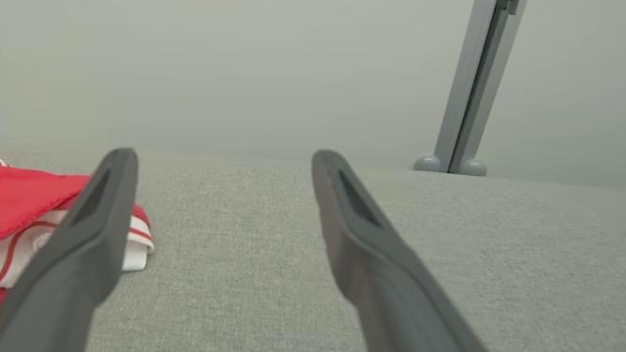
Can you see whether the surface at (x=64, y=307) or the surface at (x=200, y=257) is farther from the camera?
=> The surface at (x=200, y=257)
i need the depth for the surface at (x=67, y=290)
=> About 66 millimeters
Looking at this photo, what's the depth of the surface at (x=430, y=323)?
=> About 71 millimeters
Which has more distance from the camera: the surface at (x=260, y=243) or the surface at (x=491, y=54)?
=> The surface at (x=491, y=54)
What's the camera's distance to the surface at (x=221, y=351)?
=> About 240 millimeters
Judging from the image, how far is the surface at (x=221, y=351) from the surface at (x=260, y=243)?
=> About 89 millimeters
